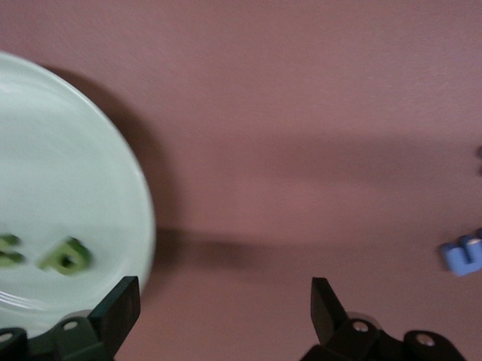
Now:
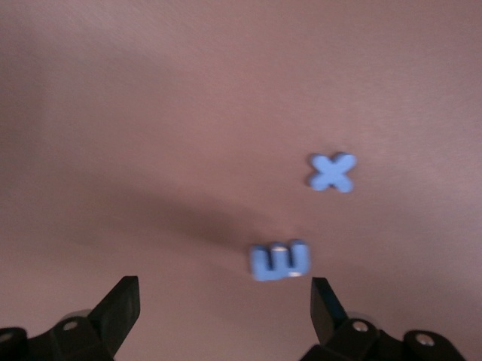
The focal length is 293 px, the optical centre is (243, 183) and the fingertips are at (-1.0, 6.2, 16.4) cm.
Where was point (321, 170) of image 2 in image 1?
out of view
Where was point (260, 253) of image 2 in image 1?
[455, 251]
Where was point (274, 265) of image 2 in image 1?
[472, 258]
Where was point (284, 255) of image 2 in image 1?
[478, 246]
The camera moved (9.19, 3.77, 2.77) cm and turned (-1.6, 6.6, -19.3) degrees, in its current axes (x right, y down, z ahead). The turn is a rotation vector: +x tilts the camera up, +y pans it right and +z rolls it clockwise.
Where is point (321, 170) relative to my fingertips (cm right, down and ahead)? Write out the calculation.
In image 1: out of view, so can't triangulate
Depth ≈ 17.7 cm
Right of the camera = (x - centre x) × depth / focal length = (321 - 243) × 17.7 / 293 = 4.7 cm
Down from the camera = (y - centre y) × depth / focal length = (170 - 183) × 17.7 / 293 = -0.8 cm
From the fingertips = (right, down, depth) - fingertips = (4.7, -0.8, 17.7) - (-1.0, 6.2, 16.4) = (5.7, -7.0, 1.3) cm
Would closing now pinch that exact spot? no
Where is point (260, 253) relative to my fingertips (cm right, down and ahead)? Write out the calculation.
In image 1: (455, 251)
Lens distortion: small
Without the rotation = (455, 251) rotated by (1.6, -6.6, 19.3) degrees = (377, 294)
Shift in x = 377 - 260 = 117 px
Pixels from centre = 377 - 243 = 134 px
Depth = (focal length × move right - pixels from centre × move ahead) / shift = (293 × 9.19 - 134 × 2.77) / 117 = (2692.67 - 371.18) / 117 = 2321.49 / 117 = 19.8 cm
Right of the camera = (x - centre x) × depth / focal length = (260 - 243) × 19.8 / 293 = 1.1 cm
Down from the camera = (y - centre y) × depth / focal length = (253 - 183) × 19.8 / 293 = 4.7 cm
From the fingertips = (right, down, depth) - fingertips = (1.1, 4.7, 19.8) - (-1.0, 6.2, 16.4) = (2.1, -1.5, 3.4) cm
Would closing now pinch that exact spot? no
